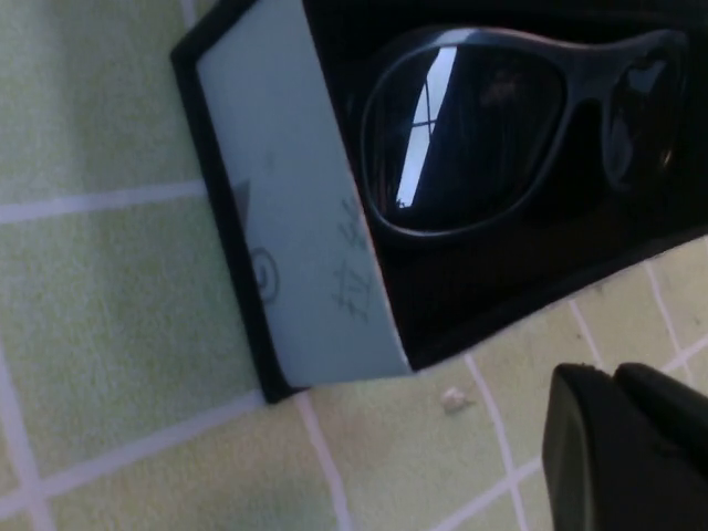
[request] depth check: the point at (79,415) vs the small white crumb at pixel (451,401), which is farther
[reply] the small white crumb at pixel (451,401)
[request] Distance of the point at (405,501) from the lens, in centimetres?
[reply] The point at (405,501) sits about 16.5 cm away.
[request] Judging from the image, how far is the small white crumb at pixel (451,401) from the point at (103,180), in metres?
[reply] It comes to 0.103 m.
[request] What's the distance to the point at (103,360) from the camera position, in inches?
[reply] The camera is 5.2 in from the point at (103,360).
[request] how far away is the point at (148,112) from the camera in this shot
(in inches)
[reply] Around 5.7 in.
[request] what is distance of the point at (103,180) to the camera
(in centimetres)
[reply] Approximately 13.8 cm.
